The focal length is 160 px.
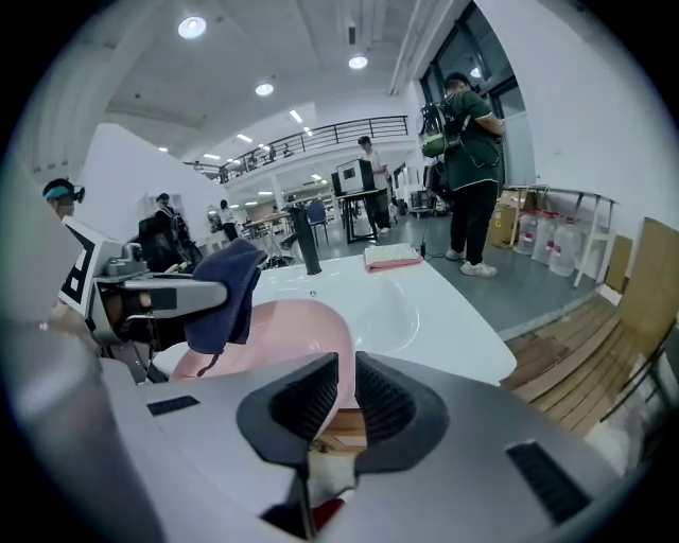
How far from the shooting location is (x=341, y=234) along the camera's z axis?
3337 mm

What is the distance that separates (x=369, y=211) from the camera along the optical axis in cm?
264.4

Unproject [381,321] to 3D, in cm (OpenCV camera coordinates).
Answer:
(6.3, 7.8, 25.6)

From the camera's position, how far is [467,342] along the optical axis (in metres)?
0.170

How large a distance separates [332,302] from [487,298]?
1316 millimetres

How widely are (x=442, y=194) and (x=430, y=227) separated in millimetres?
1620

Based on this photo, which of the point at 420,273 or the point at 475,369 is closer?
the point at 475,369

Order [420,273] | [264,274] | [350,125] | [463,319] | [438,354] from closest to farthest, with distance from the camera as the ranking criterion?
[438,354]
[463,319]
[420,273]
[264,274]
[350,125]

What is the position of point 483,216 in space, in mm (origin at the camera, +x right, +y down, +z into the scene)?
(1211, -506, 1085)

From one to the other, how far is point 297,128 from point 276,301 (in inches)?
260.44

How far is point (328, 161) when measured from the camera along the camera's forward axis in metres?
4.586

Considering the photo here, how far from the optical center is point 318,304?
25.5 centimetres

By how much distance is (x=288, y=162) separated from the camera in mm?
4572

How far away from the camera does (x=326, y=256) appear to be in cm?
239.4

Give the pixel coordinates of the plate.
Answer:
(285, 340)

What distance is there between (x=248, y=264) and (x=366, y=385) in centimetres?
16.2

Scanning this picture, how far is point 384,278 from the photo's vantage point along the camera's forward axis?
0.369 metres

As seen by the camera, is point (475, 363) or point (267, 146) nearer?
point (475, 363)
